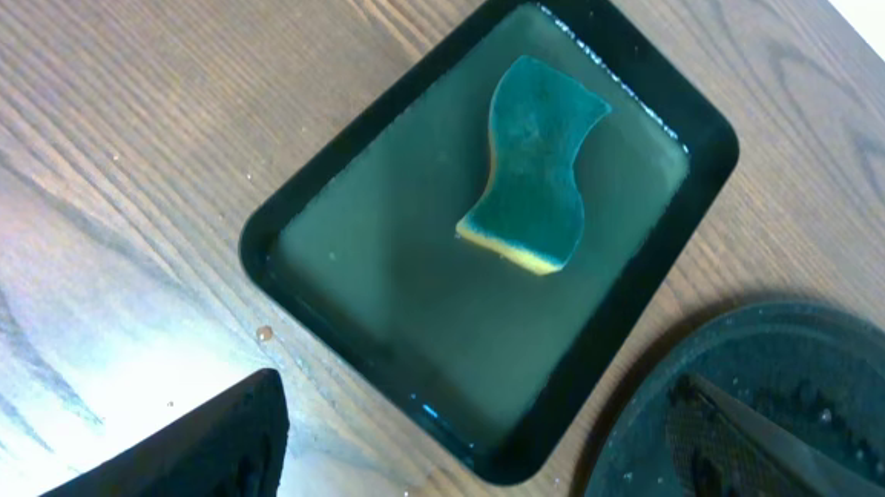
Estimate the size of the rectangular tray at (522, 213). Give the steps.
Actual size ~ 26.7 cm
Opposite edges: (362, 374), (671, 65)
Size in pixels = sqrt((671 - 362)**2 + (374 - 65)**2) = 437 px
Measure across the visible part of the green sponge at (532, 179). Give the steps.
Actual size ~ 11.8 cm
Opposite edges: (511, 260), (562, 73)
Size in pixels = sqrt((562 - 511)**2 + (260 - 73)**2) = 194 px
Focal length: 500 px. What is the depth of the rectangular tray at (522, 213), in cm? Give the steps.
Depth = focal length * actual size / size in pixels = 500 * 26.7 / 437 = 30.5 cm
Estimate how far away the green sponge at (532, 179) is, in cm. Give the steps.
Depth = focal length * actual size / size in pixels = 500 * 11.8 / 194 = 30.4 cm
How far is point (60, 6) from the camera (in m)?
0.257
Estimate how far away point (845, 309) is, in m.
0.381
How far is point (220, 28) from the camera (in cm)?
27.9
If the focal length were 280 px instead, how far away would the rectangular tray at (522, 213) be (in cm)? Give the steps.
Depth = focal length * actual size / size in pixels = 280 * 26.7 / 437 = 17.1 cm
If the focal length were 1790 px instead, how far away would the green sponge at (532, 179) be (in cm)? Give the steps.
Depth = focal length * actual size / size in pixels = 1790 * 11.8 / 194 = 108.9 cm
